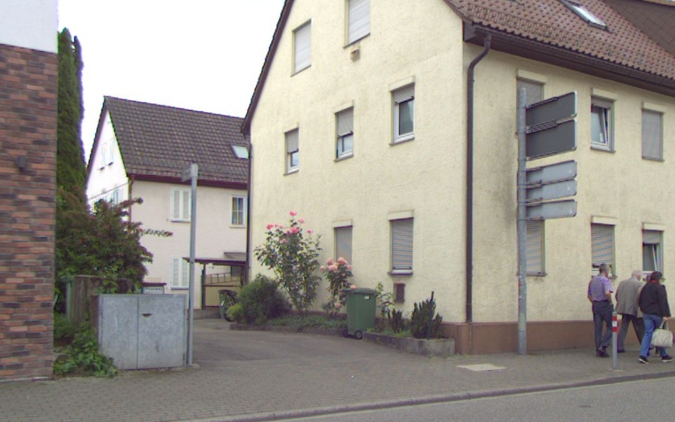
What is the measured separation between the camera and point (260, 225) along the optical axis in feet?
66.6

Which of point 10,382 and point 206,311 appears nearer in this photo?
point 10,382

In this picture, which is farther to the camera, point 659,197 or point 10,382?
point 659,197

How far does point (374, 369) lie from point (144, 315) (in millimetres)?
3493

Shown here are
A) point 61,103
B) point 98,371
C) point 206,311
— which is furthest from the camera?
point 206,311

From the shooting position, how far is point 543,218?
14.5 metres

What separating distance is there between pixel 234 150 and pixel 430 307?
69.7 ft

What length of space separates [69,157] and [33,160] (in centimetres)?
943

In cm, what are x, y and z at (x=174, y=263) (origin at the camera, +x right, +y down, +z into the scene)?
(-717, 223, 2996)

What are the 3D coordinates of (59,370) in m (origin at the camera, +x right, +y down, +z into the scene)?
(-3.70, 2.04, 8.99)

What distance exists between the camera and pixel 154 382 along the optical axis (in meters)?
8.67

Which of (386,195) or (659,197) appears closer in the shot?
(386,195)

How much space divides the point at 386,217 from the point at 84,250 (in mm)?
6535

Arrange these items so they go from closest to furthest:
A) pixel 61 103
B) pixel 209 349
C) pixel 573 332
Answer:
pixel 209 349, pixel 573 332, pixel 61 103

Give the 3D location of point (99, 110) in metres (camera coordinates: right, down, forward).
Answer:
(-11.40, -4.55, 33.30)

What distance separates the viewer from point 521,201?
44.4ft

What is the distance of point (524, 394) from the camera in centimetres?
897

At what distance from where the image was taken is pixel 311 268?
17.7 m

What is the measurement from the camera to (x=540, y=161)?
13.2 m

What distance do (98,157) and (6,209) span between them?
25.6 m

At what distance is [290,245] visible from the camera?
1747 centimetres

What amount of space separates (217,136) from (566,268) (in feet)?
73.0

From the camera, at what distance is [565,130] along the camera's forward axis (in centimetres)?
1277
